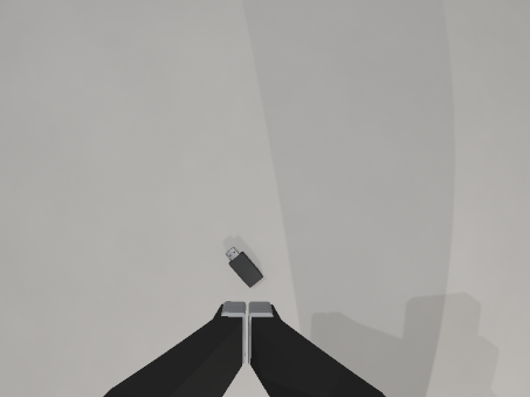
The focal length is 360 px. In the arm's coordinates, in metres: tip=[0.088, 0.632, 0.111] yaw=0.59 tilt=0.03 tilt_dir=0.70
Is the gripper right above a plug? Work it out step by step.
Plug: pixel (243, 267)
Where the gripper would land: (243, 270)
Offset right in the picture ≈ 0.000 m
Offset up in the picture ≈ 0.002 m
Picture right, in the arm's axes = (cos(yaw), sin(yaw)) = (cos(0.59), sin(0.59)) = (0.831, 0.556)
Picture up, in the arm's axes = (-sin(yaw), cos(yaw)) = (-0.556, 0.831)
Move = offset right · picture right + offset up · picture up = 0.000 · (0.831, 0.556) + 0.002 · (-0.556, 0.831) = (-0.001, 0.002) m
New position = tip + move = (0.088, 0.632) + (-0.001, 0.002) = (0.087, 0.634) m
Length of the move = √((-0.001)² + 0.002²) = 0.002 m
Lined up (within 0.02 m)? 0.002 < 0.02, so yes
